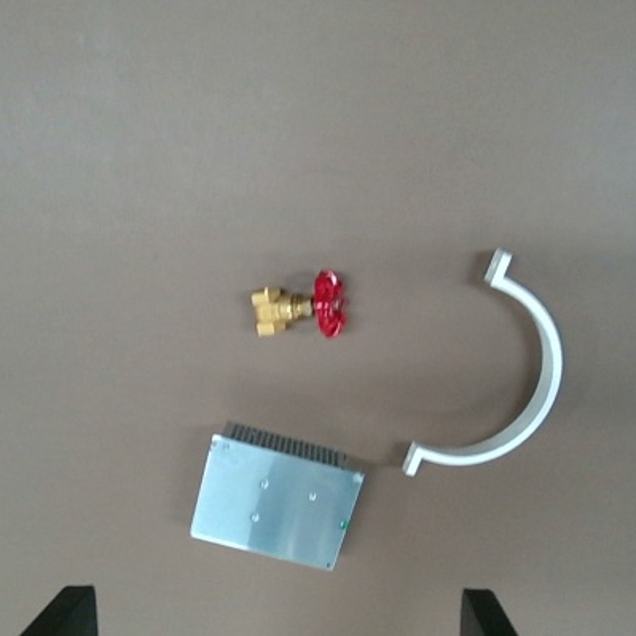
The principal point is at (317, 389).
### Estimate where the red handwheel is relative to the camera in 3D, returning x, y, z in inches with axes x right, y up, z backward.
[0.3, 2.8, -18.4]

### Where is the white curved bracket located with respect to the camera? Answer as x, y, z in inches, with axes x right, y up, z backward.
[6.9, -1.1, -20.4]

